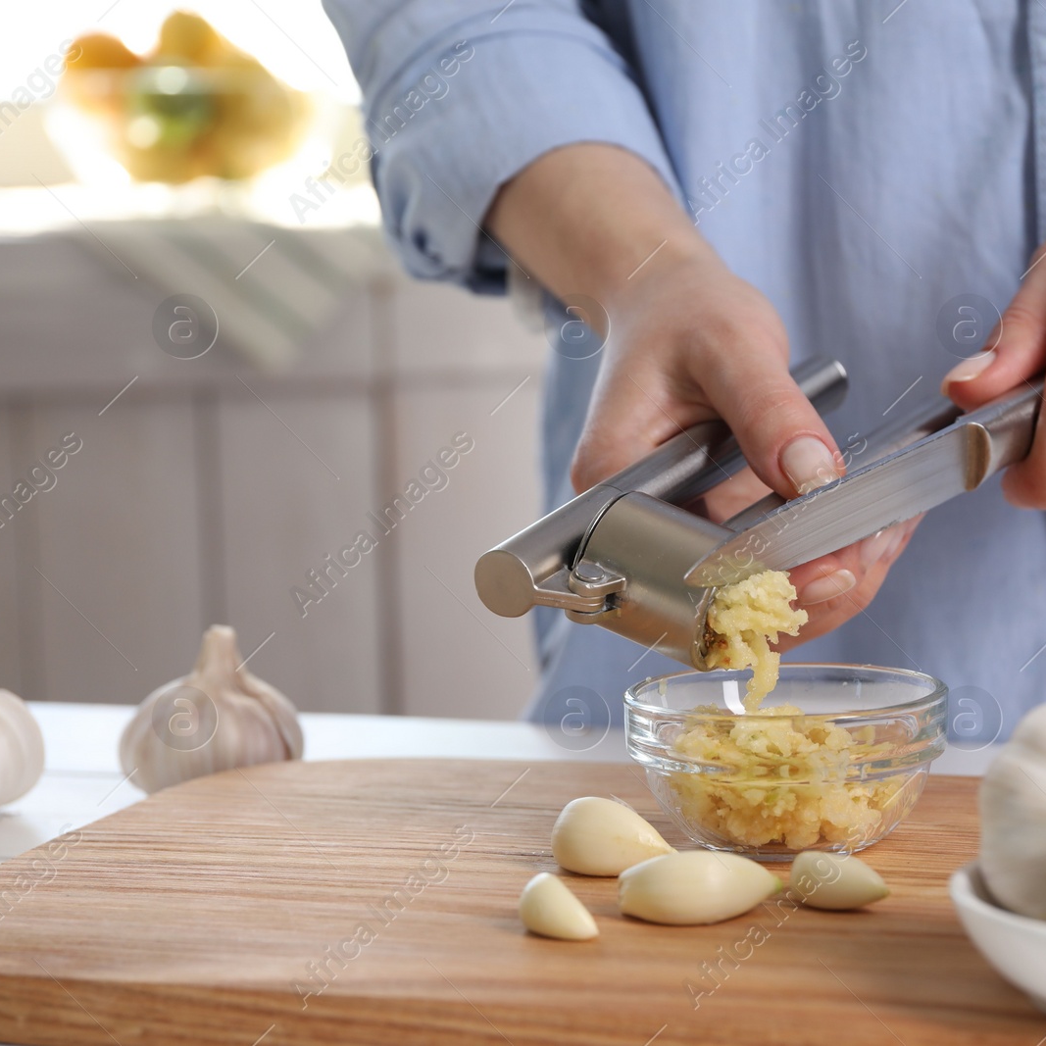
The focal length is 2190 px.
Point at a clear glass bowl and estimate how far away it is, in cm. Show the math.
Pixel: (786, 753)
Opposite edges: (636, 760), (940, 750)
Apparent size = sqrt((940 - 636)^2 + (760 - 750)^2) = 304 px
Physical size: about 7.9 cm
Depth = focal length * physical size / apparent size = 2190 * 7.9 / 304 = 56.9 cm
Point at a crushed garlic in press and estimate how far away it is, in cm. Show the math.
Pixel: (752, 627)
Opposite edges: (747, 711), (765, 572)
Apparent size = sqrt((765 - 747)^2 + (711 - 572)^2) = 140 px
Physical size: about 3.6 cm
Depth = focal length * physical size / apparent size = 2190 * 3.6 / 140 = 56.3 cm
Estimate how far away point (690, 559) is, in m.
0.535
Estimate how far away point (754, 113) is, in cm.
71.5
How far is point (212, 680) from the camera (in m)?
0.698
